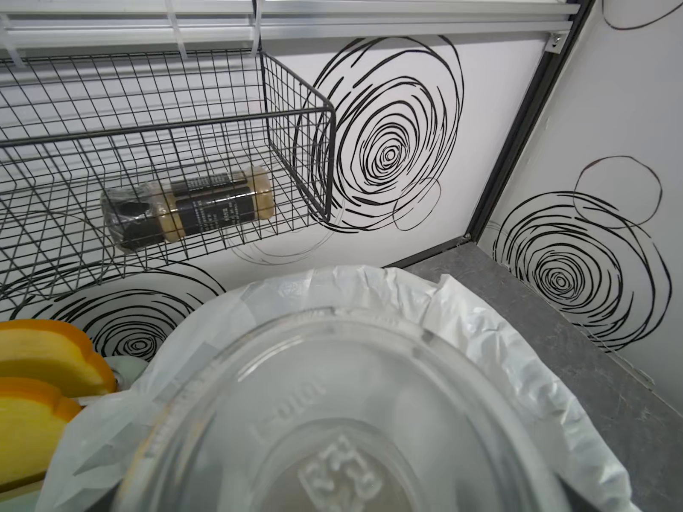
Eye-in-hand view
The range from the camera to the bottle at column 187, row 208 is 8 in.
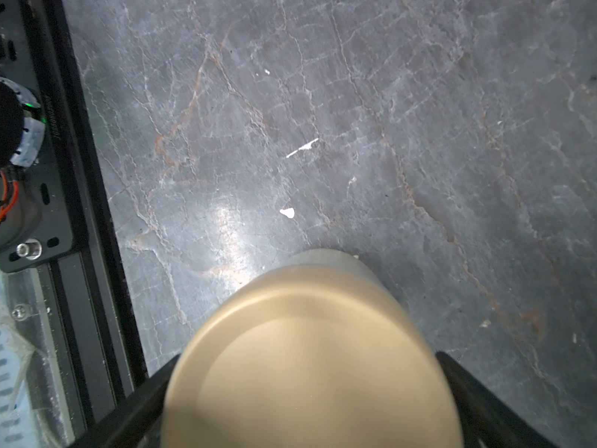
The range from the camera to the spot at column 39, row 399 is 8 in.
